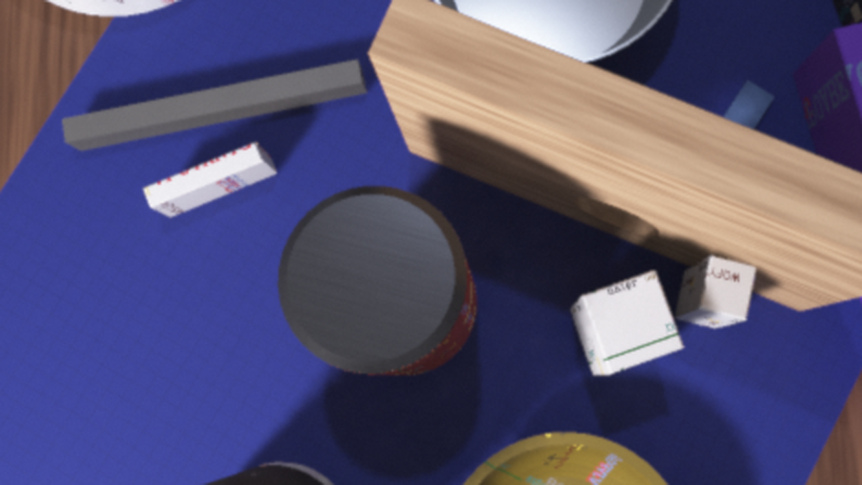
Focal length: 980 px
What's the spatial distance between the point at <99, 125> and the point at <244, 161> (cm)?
7.4
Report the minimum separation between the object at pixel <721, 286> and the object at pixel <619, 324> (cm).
1.4
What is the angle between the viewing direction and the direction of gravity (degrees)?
9
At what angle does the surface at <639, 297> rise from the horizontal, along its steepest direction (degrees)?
0
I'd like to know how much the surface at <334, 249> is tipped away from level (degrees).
0
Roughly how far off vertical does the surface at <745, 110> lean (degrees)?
89
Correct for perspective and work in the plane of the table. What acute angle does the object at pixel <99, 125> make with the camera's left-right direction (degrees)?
11
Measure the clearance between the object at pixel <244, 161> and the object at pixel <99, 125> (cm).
2.1
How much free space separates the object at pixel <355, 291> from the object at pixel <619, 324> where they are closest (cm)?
4.4
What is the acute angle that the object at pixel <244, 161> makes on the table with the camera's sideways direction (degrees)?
23
